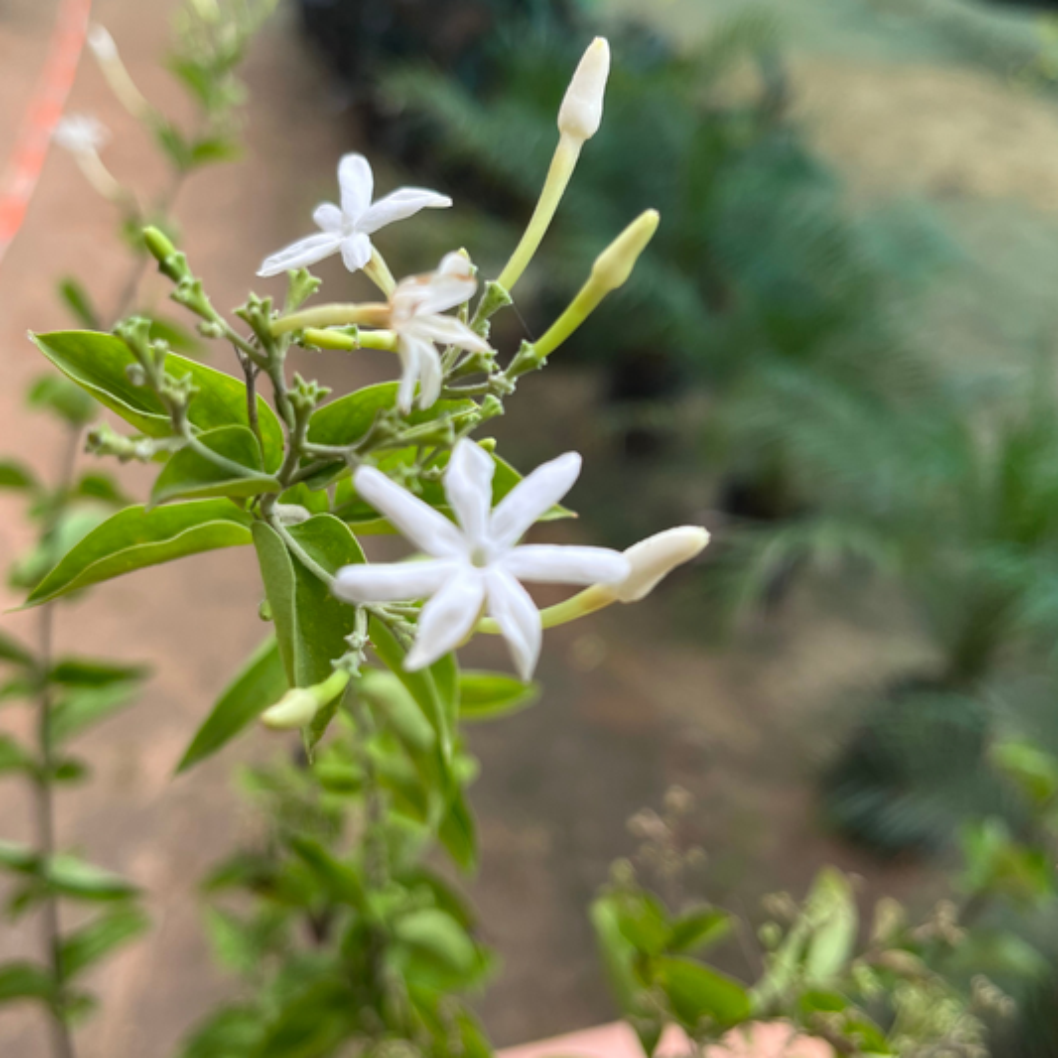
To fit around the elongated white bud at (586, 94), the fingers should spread 0.4cm.
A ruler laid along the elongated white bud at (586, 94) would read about 1.1cm.
